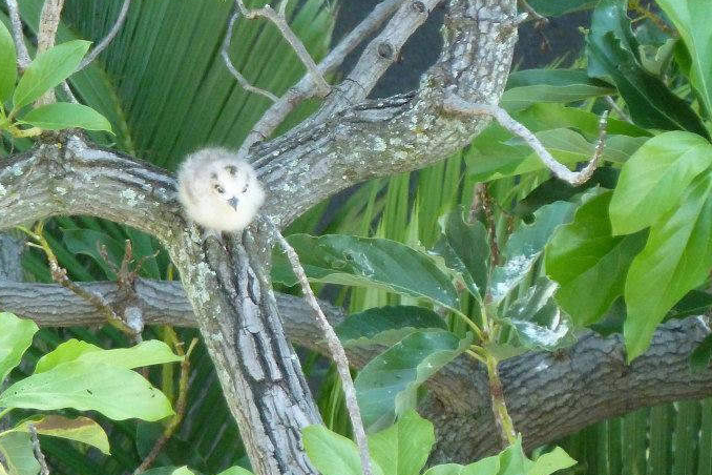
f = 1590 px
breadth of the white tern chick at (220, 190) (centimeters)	7.7
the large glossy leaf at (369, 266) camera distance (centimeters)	162.5
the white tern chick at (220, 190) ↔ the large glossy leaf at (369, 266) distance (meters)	0.210
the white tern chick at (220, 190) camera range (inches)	59.2
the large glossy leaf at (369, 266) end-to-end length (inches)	7.1
